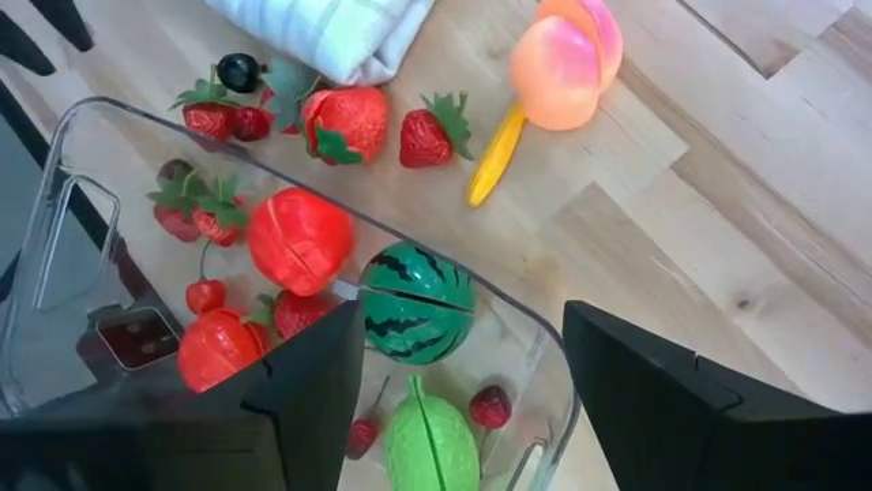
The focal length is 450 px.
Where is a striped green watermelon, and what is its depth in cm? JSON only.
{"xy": [416, 303], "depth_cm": 20.3}
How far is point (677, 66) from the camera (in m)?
0.219
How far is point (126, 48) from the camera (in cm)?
32.5
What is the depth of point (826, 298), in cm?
20.6
